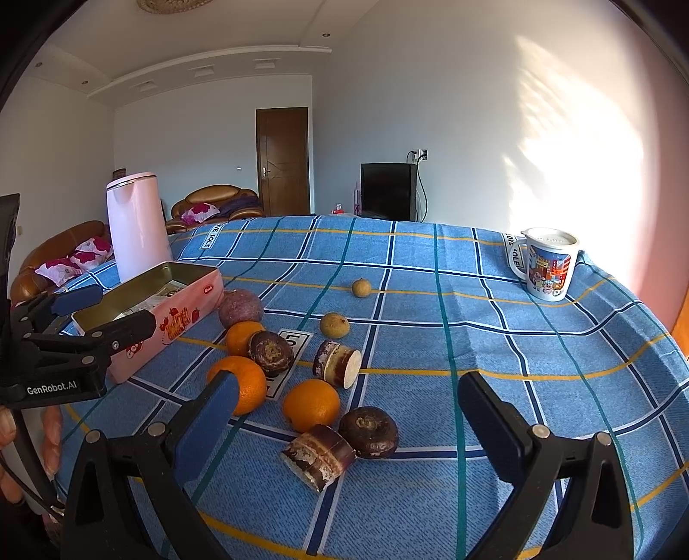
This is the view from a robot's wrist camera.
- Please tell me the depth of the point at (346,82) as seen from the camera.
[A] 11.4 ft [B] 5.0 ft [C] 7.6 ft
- [C]
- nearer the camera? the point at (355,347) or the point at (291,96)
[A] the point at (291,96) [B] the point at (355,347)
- [B]
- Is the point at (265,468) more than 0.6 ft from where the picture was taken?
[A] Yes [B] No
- [B]
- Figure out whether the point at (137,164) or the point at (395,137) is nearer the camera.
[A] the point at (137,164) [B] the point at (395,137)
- [B]
